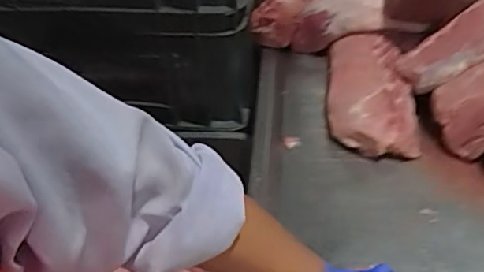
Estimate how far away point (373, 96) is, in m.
0.916
